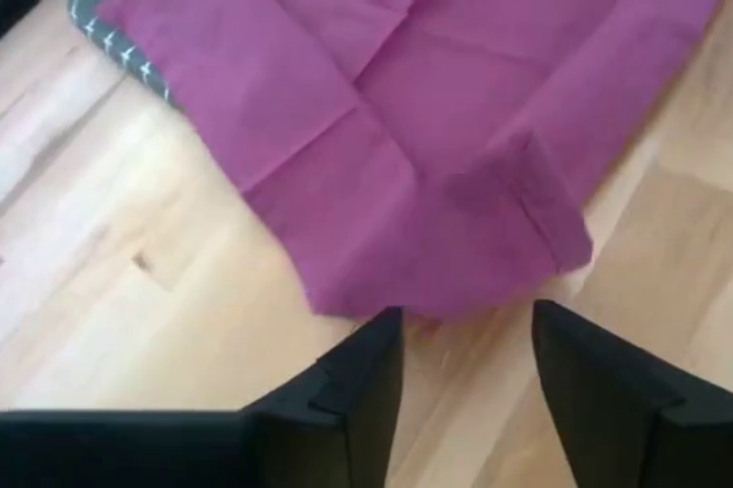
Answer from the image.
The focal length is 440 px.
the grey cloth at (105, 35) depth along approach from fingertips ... 0.257 meters.
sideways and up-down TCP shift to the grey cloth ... 0.246 meters to the left; 0.094 meters up.
